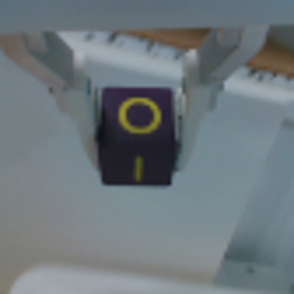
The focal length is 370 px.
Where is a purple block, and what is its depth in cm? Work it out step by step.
Pixel: (141, 145)
Endpoints: (99, 136), (173, 136)
Apparent size = 173 - 99 = 74 px
True size: about 3.2 cm
Depth = focal length * true size / apparent size = 370 * 3.2 / 74 = 16.0 cm
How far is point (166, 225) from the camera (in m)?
0.31
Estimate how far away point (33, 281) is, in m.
0.31
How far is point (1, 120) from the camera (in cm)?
26.2
